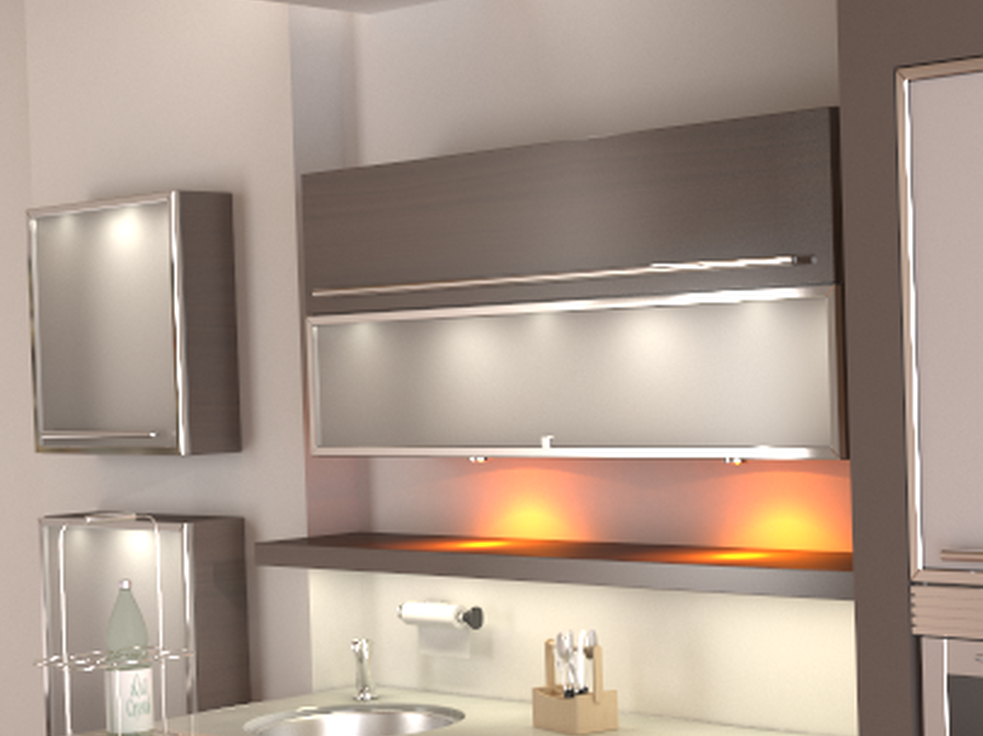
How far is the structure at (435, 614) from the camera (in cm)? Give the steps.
Opposite edges: (398, 610), (484, 619)
True size ≈ 18.8 cm
Apparent size = sqrt((484 - 398)^2 + (619 - 610)^2) = 86 px
Focal length ≈ 2150 px
Distance from the camera = focal length * true size / apparent size = 2150 * 18.8 / 86 = 470.0 cm
